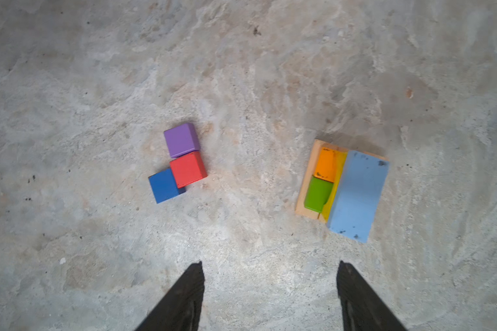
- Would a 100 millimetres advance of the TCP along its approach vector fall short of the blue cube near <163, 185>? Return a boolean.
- True
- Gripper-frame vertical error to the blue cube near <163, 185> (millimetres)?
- Down 53 millimetres.
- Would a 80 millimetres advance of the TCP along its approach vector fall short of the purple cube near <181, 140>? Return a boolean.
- True
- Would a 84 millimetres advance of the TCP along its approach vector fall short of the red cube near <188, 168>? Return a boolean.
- True
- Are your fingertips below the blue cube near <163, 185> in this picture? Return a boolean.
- True.
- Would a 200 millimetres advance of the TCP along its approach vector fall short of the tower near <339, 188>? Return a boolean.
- False
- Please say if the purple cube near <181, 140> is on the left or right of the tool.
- Left.
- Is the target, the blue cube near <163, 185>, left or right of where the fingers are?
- Left.
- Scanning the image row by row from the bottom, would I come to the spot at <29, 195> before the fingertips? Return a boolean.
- False.
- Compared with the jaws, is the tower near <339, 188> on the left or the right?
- Right.
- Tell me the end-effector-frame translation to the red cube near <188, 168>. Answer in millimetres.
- Left 87 millimetres, down 35 millimetres and forward 145 millimetres.
